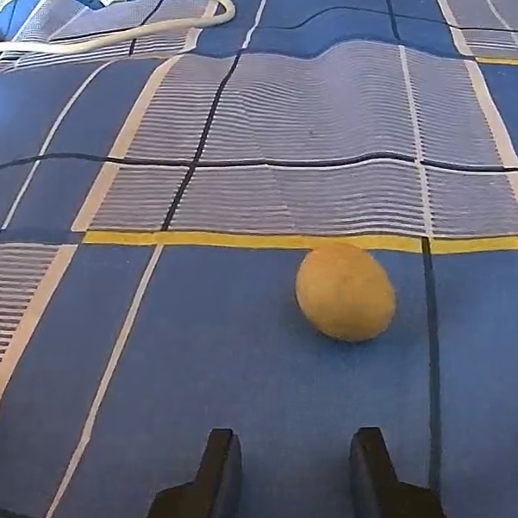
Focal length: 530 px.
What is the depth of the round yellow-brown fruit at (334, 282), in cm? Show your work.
Actual size: about 3.0 cm
Endpoints: (307, 252), (381, 334)
Size in the image = sqrt((381 - 307)^2 + (334 - 252)^2) = 110 px
Depth = focal length * actual size / size in the image = 530 * 3.0 / 110 = 14.5 cm
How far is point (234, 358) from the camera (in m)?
0.146
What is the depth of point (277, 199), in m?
0.193
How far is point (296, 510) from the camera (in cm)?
11.5
